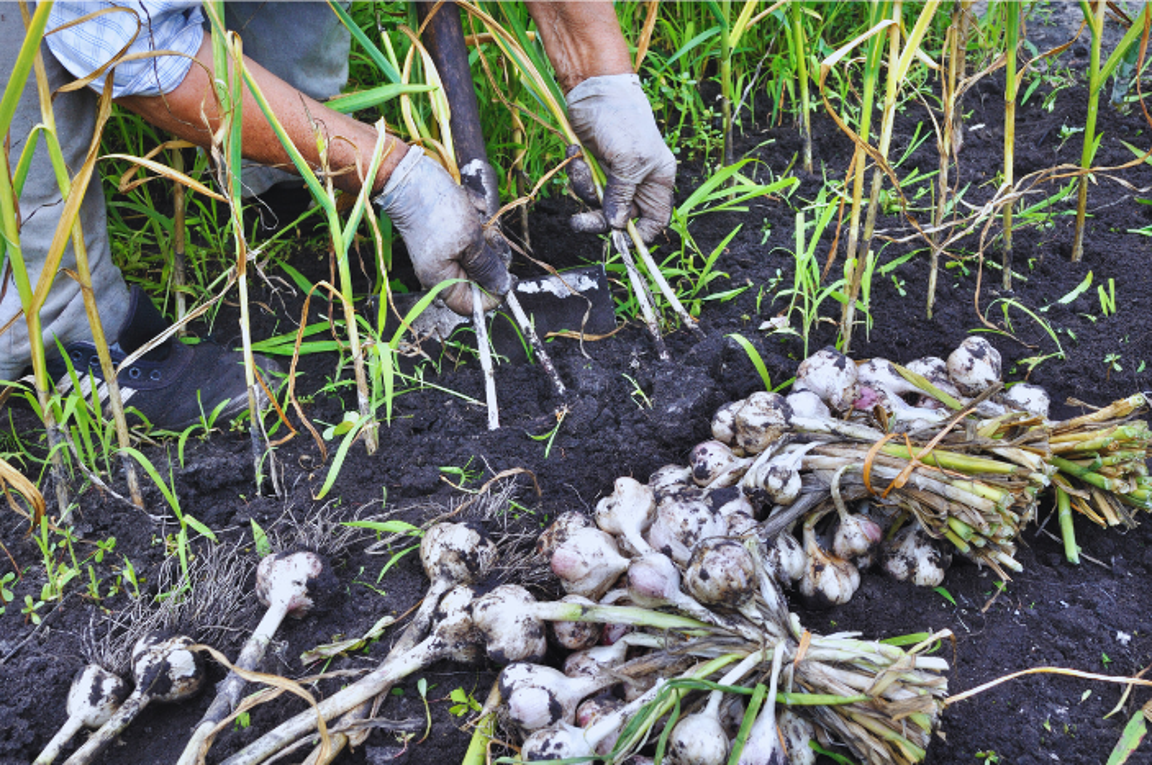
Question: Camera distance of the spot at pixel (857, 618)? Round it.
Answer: The camera is 84 centimetres from the spot at pixel (857, 618).

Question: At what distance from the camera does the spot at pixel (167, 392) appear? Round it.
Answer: I'd say 104 centimetres.

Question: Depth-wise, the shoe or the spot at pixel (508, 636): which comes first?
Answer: Should be the spot at pixel (508, 636).

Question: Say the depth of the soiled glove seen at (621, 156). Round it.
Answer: Around 109 centimetres.

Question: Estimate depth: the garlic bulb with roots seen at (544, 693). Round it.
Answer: About 76 centimetres.

